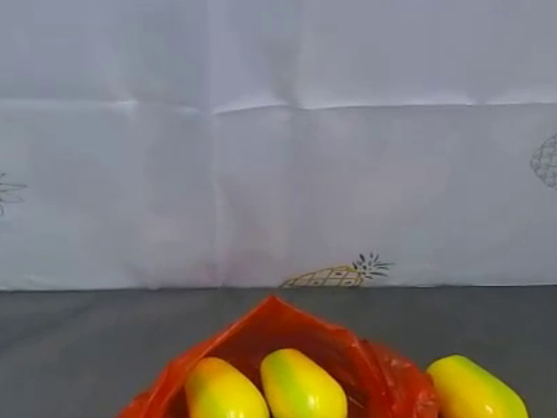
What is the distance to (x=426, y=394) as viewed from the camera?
19.81 inches

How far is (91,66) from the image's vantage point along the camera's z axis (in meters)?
0.481

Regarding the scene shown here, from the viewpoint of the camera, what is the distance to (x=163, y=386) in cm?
48.3

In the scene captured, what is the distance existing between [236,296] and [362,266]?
15.0cm

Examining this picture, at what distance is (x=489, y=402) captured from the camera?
0.532m

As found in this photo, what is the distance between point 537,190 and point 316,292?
0.270 metres

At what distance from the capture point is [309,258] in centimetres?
68.1

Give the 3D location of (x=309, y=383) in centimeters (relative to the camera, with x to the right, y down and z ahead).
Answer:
(2.8, 17.2, 53.5)

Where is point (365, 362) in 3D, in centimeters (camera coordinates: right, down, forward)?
(7.8, 15.3, 54.4)

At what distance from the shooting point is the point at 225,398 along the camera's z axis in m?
0.519

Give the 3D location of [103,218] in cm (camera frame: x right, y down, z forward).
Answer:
(-17.4, 1.1, 61.3)

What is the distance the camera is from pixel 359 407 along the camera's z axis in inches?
22.10

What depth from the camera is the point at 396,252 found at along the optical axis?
2.248 feet

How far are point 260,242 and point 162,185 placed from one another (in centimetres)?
13.2

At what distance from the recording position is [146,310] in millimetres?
686
